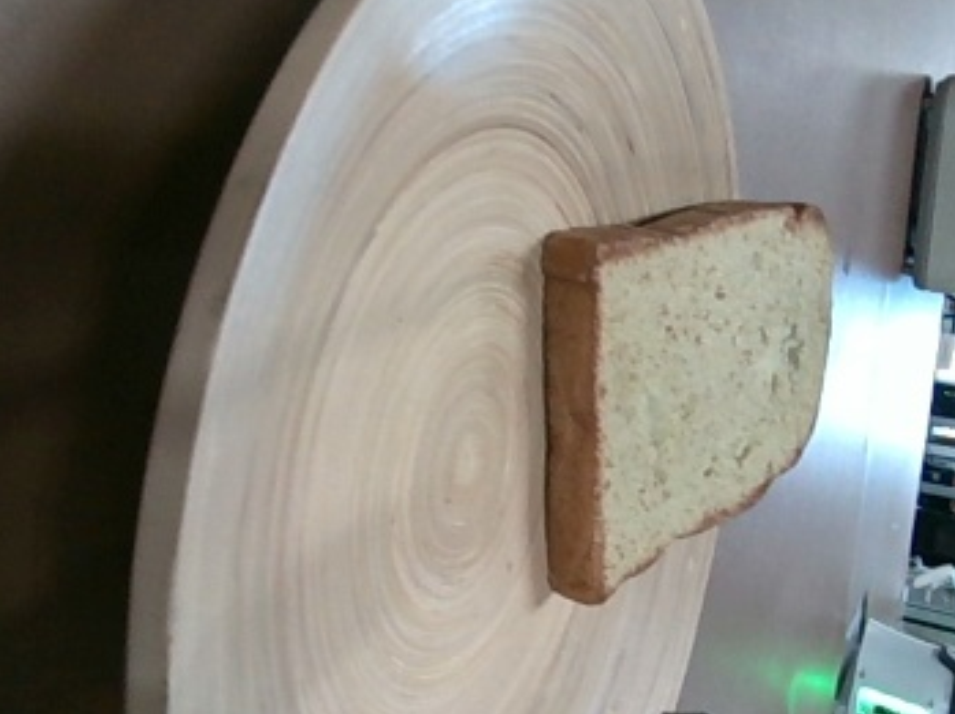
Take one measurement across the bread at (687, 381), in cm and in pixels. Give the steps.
True span ≈ 10.9 cm
Endpoints: (686, 209), (689, 535)
Span in the image = √((689 − 686)² + (535 − 209)²) = 326 px
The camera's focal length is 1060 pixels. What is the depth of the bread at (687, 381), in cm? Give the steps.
Distance = focal length × true span / span in the image = 1060 × 10.9 / 326 = 35.4 cm
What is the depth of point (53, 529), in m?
0.182
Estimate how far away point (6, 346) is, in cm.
16.8
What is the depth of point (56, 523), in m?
0.182
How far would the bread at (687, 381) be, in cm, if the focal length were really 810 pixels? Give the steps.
Distance = focal length × true span / span in the image = 810 × 10.9 / 326 = 27.1 cm
